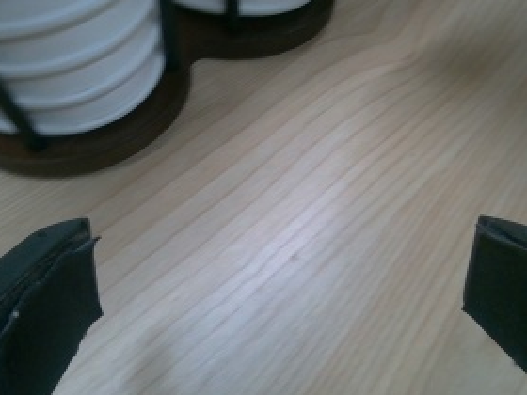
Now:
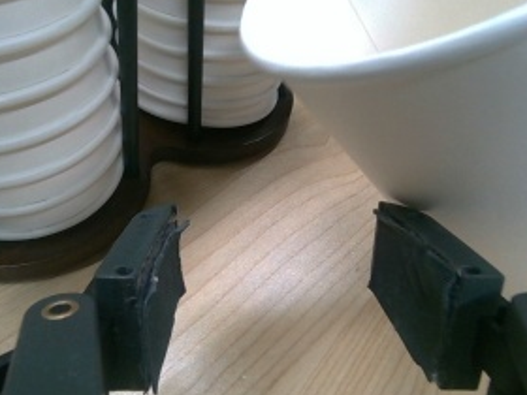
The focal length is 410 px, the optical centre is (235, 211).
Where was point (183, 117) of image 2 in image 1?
[221, 6]
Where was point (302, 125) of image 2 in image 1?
[348, 12]
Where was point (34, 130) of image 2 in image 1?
[71, 7]
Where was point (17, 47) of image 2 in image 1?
out of view
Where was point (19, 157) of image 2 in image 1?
[59, 38]
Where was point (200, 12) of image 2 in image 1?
out of view
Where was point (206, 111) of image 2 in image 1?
out of view
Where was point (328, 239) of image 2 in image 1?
[380, 126]
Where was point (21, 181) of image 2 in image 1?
[64, 66]
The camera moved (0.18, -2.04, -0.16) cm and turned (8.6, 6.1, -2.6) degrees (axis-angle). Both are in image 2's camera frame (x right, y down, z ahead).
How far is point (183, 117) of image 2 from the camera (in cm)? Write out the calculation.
Same point in image 1: (221, 6)
Lens distortion: small
Corrected for the turn = (221, 6) rotated by (-8.6, -6.1, 2.6) degrees = (187, 75)
Parallax in y = 75 - 117 = -42 px
Pixels from centre = 75 - 211 = -136 px
Depth = (focal length × move down - pixels from centre × move ahead) / parallax = (410 × (-2.04) - (-136) × (-0.16)) / (-42) = (-836.4 - 21.76) / (-42) = -858.16 / (-42) = 20.4 cm
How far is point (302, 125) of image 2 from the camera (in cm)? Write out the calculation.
Same point in image 1: (348, 12)
Lens distortion: small
Corrected for the turn = (348, 12) rotated by (-8.6, -6.1, 2.6) degrees = (304, 91)
Parallax in y = 91 - 125 = -34 px
Pixels from centre = 91 - 211 = -120 px
Depth = (focal length × move down - pixels from centre × move ahead) / parallax = (410 × (-2.04) - (-120) × (-0.16)) / (-34) = (-836.4 - 19.2) / (-34) = -855.6 / (-34) = 25.2 cm
